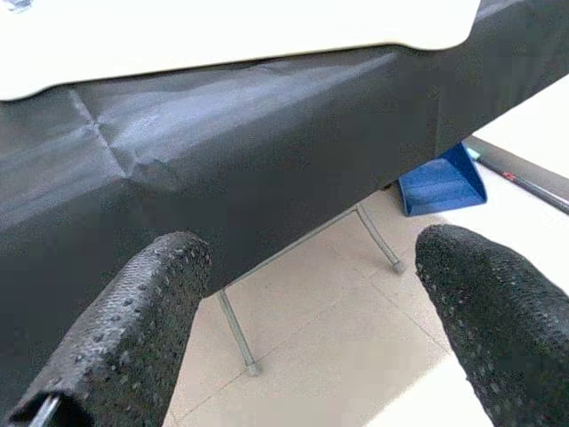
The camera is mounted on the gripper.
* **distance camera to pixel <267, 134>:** 0.246 m
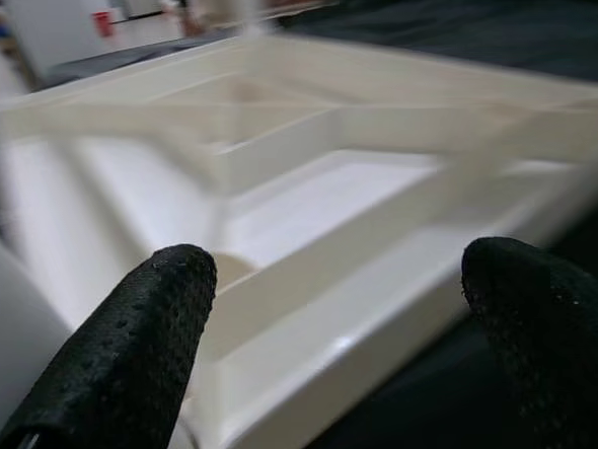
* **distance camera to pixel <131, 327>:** 0.065 m
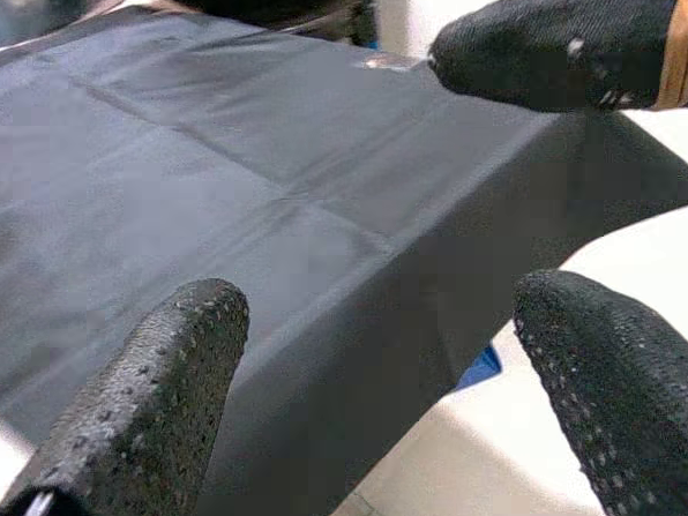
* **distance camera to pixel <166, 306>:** 0.081 m
